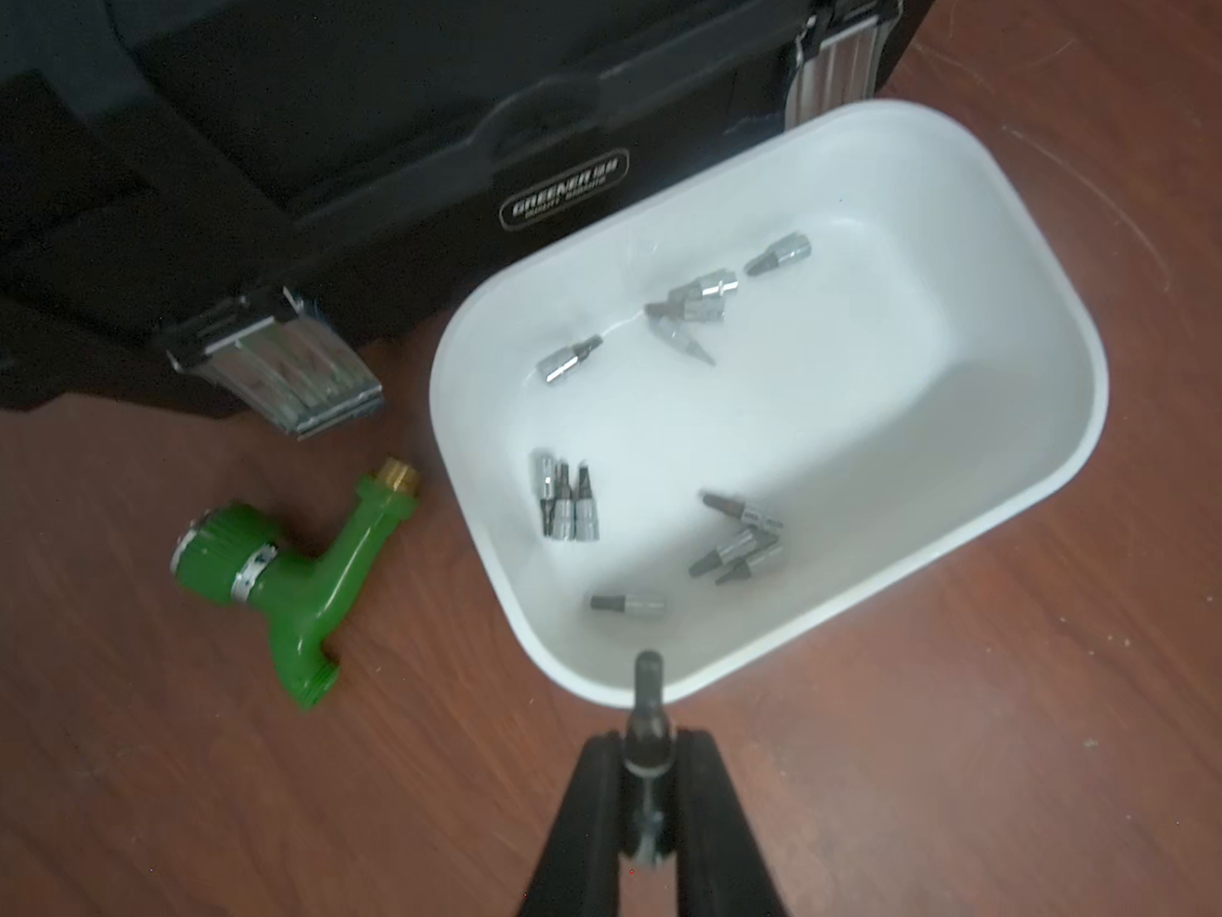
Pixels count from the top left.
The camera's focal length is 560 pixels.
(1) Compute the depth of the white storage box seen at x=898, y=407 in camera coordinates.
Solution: 10.8 in.
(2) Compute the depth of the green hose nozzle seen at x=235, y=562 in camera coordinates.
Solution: 9.5 in.
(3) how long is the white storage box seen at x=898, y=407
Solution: 10.0 in.
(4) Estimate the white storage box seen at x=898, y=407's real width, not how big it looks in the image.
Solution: 6.5 in.
